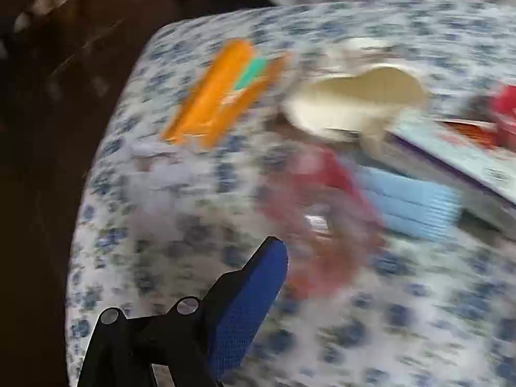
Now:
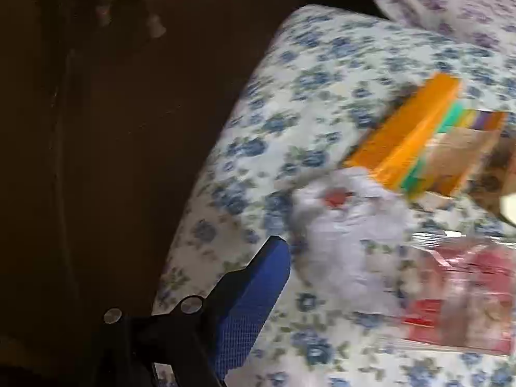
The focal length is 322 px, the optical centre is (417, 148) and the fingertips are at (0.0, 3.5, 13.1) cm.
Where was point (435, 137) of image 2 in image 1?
[233, 94]
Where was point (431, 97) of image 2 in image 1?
[218, 62]
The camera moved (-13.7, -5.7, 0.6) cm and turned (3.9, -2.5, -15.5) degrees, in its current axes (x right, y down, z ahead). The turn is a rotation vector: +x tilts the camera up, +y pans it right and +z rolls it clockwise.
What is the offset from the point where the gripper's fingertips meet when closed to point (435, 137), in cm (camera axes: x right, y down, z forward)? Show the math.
Match in image 1: (233, 94)
Lens distortion: too large to triangulate
Estimated depth ≈ 22.9 cm
Right of the camera = (x − centre x) × depth / focal length = (435 − 417) × 22.9 / 322 = 1.3 cm
Down from the camera = (y − centre y) × depth / focal length = (137 − 148) × 22.9 / 322 = -0.8 cm
From the fingertips = (right, down, depth) − fingertips = (1.3, -0.8, 22.9) − (0.0, 3.5, 13.1) = (1.3, -4.3, 9.8) cm
Between the fingers? no
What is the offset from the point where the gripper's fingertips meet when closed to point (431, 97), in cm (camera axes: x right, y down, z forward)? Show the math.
Match in image 1: (218, 62)
Lens distortion: too large to triangulate
Estimated depth ≈ 22.4 cm
Right of the camera = (x − centre x) × depth / focal length = (431 − 417) × 22.4 / 322 = 1.0 cm
Down from the camera = (y − centre y) × depth / focal length = (97 − 148) × 22.4 / 322 = -3.5 cm
From the fingertips = (right, down, depth) − fingertips = (1.0, -3.5, 22.4) − (0.0, 3.5, 13.1) = (1.0, -7.0, 9.3) cm
Between the fingers? no
